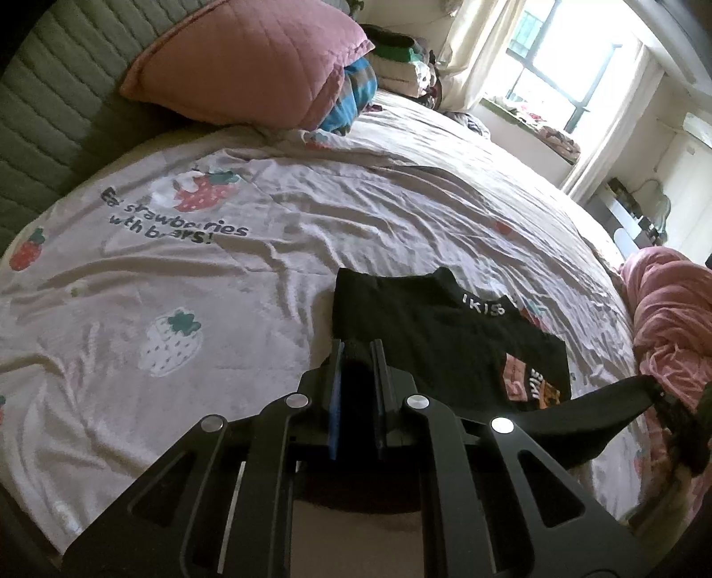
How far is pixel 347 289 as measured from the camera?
306mm

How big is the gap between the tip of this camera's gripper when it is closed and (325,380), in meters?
0.044

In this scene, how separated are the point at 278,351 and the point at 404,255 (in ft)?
0.754

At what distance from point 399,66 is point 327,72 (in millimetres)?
1184

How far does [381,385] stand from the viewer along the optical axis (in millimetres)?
85

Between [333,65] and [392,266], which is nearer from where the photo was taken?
[392,266]

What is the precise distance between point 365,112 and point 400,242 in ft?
2.319

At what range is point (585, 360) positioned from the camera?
381 mm

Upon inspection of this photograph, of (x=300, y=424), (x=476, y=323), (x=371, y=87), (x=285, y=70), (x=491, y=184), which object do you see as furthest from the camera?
(x=491, y=184)

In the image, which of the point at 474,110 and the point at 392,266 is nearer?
the point at 392,266

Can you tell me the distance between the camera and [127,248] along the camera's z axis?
0.243 metres

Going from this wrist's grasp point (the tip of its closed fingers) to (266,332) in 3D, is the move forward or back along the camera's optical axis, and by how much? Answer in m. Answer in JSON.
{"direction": "forward", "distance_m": 0.127}

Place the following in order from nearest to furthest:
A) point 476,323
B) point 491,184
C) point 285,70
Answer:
point 476,323
point 285,70
point 491,184

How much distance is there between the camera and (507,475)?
4.5 cm

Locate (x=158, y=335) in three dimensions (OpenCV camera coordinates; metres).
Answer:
(-0.188, 0.050, 0.210)

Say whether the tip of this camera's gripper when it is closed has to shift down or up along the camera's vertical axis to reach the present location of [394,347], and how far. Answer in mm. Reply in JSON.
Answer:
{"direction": "down", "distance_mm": 33}

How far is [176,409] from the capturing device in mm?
177

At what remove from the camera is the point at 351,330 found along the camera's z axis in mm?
279

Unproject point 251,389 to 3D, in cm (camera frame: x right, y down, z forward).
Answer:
(-9.1, 9.3, 21.6)

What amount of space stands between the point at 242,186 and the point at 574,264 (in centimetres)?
85.5

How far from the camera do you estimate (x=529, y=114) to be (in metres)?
2.060

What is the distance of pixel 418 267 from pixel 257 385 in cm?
26.7

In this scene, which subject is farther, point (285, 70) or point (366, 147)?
point (366, 147)

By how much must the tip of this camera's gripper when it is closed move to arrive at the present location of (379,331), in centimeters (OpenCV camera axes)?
(2.6, 1.7, 15.9)

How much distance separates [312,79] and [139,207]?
0.383 meters

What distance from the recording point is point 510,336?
1.161 feet

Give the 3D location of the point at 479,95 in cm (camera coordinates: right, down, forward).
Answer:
(106.6, -161.2, 177.4)
